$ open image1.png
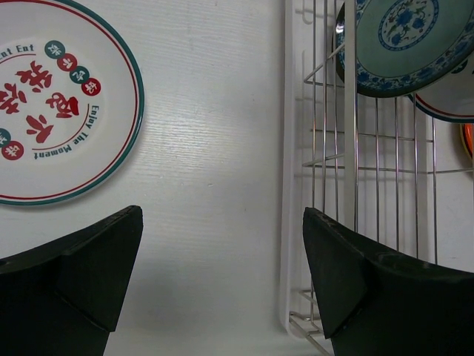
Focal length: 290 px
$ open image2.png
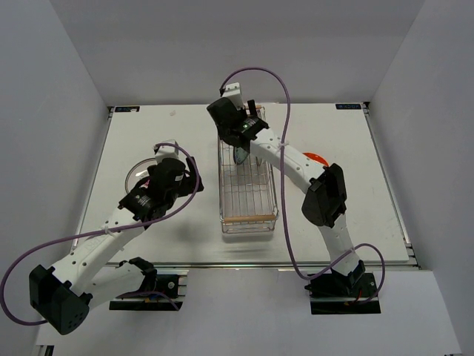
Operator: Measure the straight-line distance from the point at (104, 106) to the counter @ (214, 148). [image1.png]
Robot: about 12.1 centimetres
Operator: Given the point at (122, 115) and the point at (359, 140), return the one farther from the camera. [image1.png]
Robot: the point at (359, 140)
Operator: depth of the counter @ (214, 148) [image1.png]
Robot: about 32.6 centimetres
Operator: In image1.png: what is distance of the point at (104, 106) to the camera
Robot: about 29.3 centimetres
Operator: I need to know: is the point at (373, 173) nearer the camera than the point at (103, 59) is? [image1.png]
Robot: nope
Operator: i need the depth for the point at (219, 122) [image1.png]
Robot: about 32.9 centimetres
